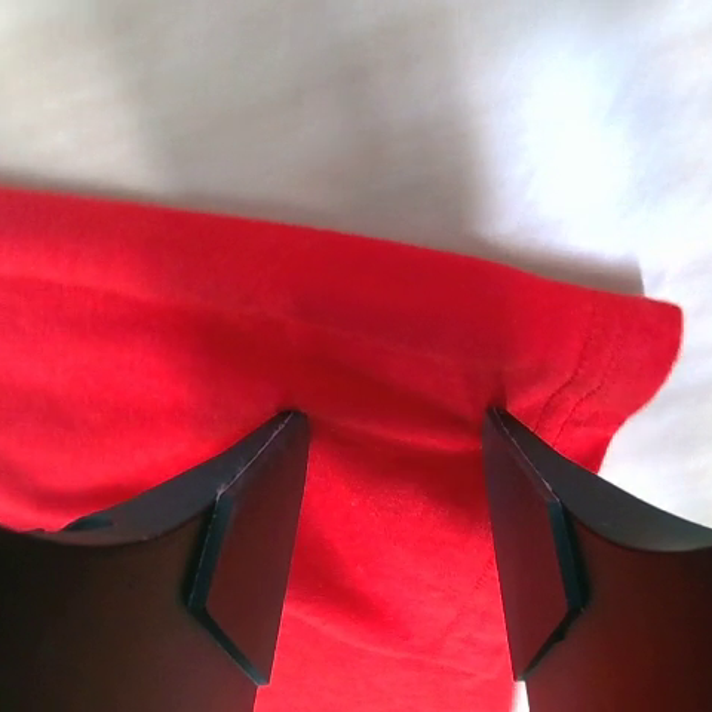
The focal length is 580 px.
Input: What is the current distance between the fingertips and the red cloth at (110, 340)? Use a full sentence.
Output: Measured from the fingertips, the red cloth at (110, 340) is 7 cm away.
